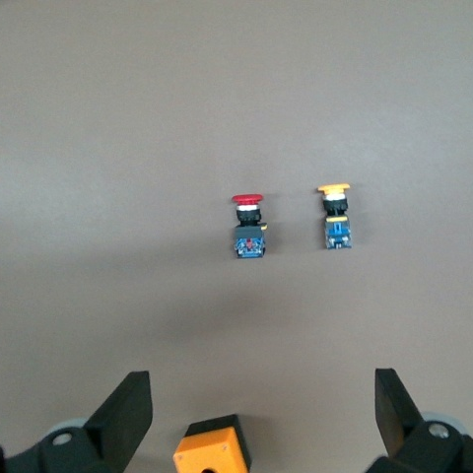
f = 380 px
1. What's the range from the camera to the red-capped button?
~47.3 cm.
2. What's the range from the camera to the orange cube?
~46.6 cm.
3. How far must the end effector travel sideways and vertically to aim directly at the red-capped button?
Left by 3.4 cm; up by 4.1 cm.
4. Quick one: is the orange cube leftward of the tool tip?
Yes.
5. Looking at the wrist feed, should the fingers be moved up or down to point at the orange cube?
Down.
